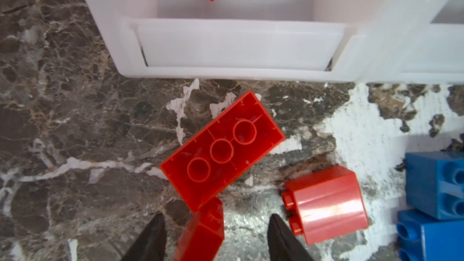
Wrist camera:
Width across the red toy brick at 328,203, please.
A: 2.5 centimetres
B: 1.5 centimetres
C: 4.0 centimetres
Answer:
C
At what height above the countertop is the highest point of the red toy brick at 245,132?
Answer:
2.3 centimetres.
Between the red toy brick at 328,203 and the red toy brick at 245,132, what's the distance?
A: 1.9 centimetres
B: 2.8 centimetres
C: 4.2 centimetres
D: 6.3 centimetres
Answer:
D
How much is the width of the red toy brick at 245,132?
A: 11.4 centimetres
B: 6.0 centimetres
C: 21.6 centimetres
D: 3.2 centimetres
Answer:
D
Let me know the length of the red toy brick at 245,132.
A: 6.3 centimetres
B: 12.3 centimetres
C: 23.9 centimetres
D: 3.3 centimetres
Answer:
A
